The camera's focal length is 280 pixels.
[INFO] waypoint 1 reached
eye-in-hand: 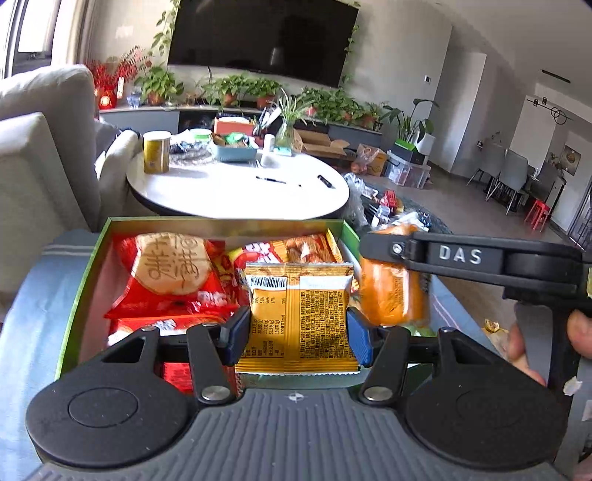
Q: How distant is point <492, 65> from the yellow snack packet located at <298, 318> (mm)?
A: 4908
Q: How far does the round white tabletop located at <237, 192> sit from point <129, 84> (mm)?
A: 1827
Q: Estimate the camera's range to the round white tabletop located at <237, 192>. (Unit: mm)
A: 723
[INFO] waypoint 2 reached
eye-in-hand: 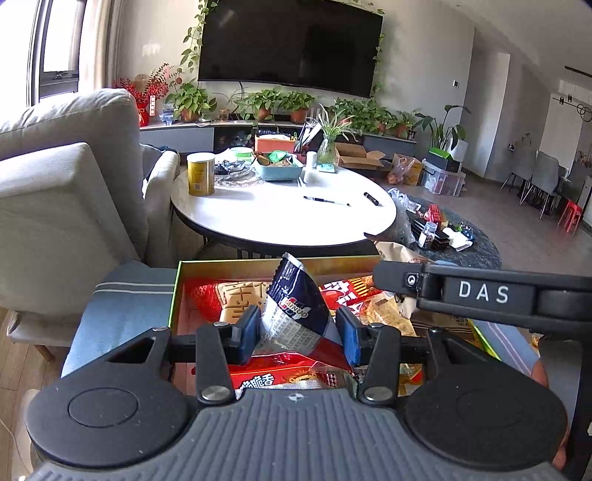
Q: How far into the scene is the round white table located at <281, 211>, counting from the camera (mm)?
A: 757
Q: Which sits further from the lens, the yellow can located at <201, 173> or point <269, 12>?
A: point <269, 12>
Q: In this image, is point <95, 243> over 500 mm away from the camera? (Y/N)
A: N.
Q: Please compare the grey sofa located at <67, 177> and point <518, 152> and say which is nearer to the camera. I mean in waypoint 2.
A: grey sofa located at <67, 177>
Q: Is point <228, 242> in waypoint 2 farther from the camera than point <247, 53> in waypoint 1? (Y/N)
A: N.
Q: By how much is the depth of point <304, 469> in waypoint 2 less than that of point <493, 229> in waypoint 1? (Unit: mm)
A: 2351
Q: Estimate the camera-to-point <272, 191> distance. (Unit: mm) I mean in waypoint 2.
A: 875
